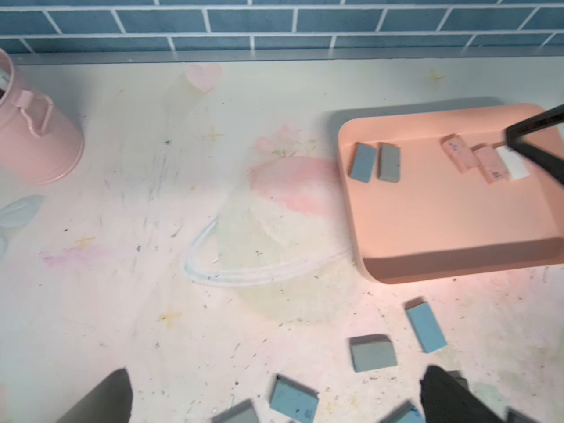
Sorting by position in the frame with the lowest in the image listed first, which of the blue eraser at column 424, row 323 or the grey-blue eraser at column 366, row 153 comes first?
The blue eraser.
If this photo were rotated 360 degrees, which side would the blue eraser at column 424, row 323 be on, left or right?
Right.
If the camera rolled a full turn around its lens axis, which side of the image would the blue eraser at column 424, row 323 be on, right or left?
Right.
